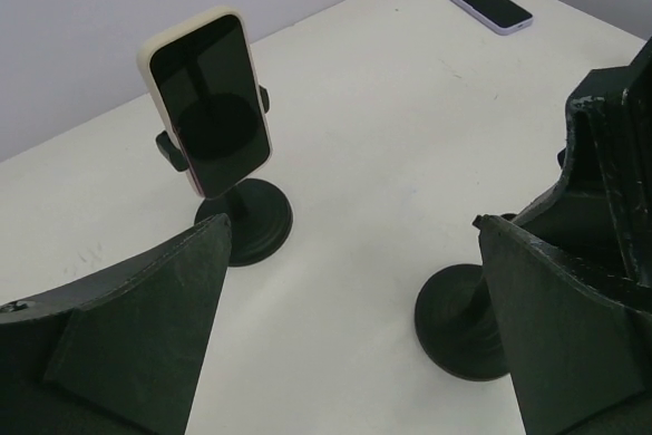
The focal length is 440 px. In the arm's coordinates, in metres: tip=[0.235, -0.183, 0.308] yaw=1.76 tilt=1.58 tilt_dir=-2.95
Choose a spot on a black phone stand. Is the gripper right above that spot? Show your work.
Black phone stand: at (256, 205)
Spot straight below the gripper: (373, 412)
Offset right in the image ≈ -0.129 m
Offset up in the image ≈ 0.209 m
Image right, in the arm's axes = (cos(yaw), sin(yaw)) = (cos(1.76), sin(1.76)) = (-0.188, 0.982)
Image up, in the arm's axes = (-sin(yaw), cos(yaw)) = (-0.982, -0.188)
Move = offset right * image right + offset up * image up = -0.129 * (-0.188, 0.982) + 0.209 * (-0.982, -0.188) = (-0.181, -0.166) m
New position = tip + move = (0.235, -0.183) + (-0.181, -0.166) = (0.054, -0.349) m
Distance to move = sqrt((-0.181)^2 + (-0.166)^2) = 0.246 m
Lined up (within 0.02 m)? 0.246 >= 0.02, so no
